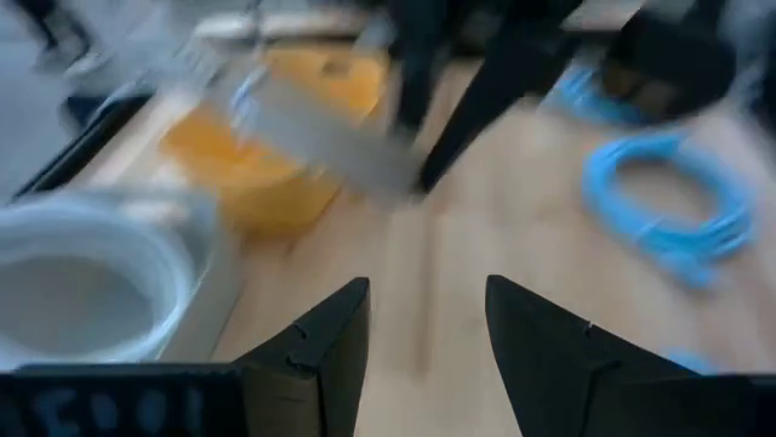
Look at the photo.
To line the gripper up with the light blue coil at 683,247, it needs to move 9.0 inches to the right.
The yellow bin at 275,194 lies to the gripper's left.
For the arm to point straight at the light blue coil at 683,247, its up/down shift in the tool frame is 2.8 inches down.
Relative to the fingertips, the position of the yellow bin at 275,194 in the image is higher.
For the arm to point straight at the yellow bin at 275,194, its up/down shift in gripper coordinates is 1.2 inches down.
